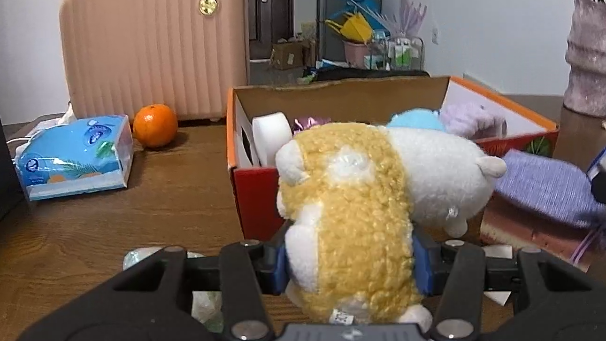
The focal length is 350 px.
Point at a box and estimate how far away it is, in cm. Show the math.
Pixel: (287, 53)
Endpoints: (271, 55), (302, 55)
Apparent span = 302 - 271 = 31 px
Actual span ~ 38.7 cm
Distance = focal length * actual span / apparent span = 350 * 38.7 / 31 = 436.9 cm
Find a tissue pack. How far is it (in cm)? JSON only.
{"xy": [86, 155], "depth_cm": 29.1}
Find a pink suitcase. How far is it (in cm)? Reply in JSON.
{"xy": [159, 32], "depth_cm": 42.1}
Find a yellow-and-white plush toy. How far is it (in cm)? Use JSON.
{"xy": [355, 184], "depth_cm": 13.8}
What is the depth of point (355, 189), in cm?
13.6
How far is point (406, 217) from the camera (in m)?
0.136
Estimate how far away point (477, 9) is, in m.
1.449
